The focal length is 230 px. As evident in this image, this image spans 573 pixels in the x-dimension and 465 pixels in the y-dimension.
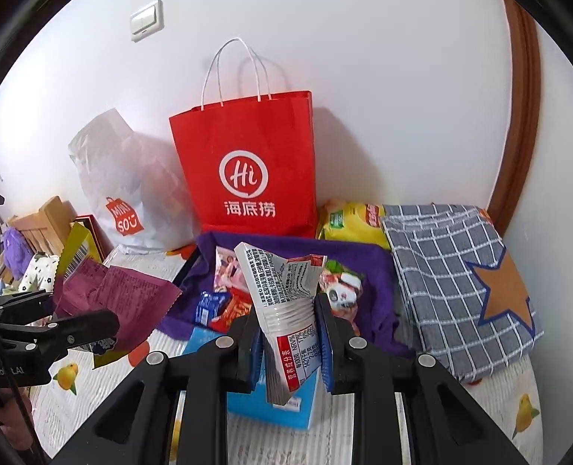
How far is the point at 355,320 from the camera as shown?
0.294 m

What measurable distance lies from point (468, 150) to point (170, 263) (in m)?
0.682

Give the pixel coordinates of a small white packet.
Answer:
(286, 303)

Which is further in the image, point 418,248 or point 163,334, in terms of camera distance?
point 418,248

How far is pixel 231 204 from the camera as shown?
40.0cm

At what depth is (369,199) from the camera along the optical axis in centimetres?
47.5

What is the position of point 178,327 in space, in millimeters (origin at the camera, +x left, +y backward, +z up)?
(152, -276, -131)

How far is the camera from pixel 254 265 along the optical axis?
0.319ft

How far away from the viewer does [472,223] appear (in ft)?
1.113

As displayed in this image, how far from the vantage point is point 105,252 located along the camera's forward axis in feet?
2.384

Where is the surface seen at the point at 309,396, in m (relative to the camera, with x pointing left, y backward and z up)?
(-0.021, -0.177, -0.156)

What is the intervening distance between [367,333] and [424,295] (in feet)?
0.306

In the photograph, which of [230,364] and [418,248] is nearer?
[230,364]

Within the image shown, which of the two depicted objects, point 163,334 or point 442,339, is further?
point 163,334

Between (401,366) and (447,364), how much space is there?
222 millimetres

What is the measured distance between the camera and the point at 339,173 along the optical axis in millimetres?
452

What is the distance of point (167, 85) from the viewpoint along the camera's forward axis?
362 mm

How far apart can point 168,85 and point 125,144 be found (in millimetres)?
159
